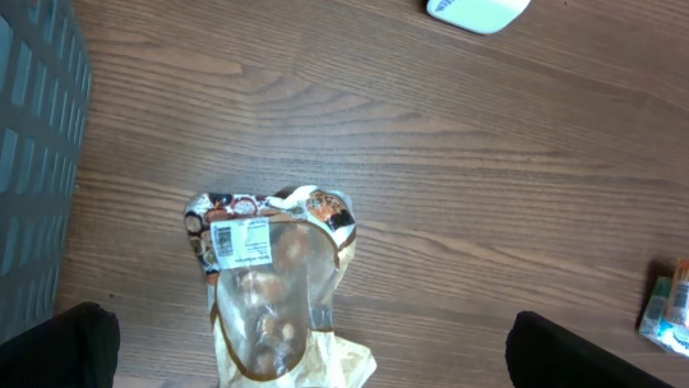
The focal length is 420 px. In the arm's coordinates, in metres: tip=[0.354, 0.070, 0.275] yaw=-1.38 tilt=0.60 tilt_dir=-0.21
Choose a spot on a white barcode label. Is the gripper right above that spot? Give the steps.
White barcode label: pixel (240, 236)
Where the gripper would land: (227, 250)
Offset right in the image ≈ 0.009 m
Offset up in the image ≈ 0.011 m
Image right, in the arm's axes = (cos(yaw), sin(yaw)) = (cos(-1.38), sin(-1.38)) = (0.190, -0.982)
Image up, in the arm's axes = (-sin(yaw), cos(yaw)) = (0.982, 0.190)
Move = offset right · image right + offset up · image up = 0.009 · (0.190, -0.982) + 0.011 · (0.982, 0.190) = (0.013, -0.007) m
Goal = tip + move = (0.354, 0.070) + (0.013, -0.007) = (0.367, 0.063) m
Length of the move = √(0.013² + (-0.007)²) = 0.015 m
Lined up (within 0.02 m)? 0.015 < 0.02, so yes
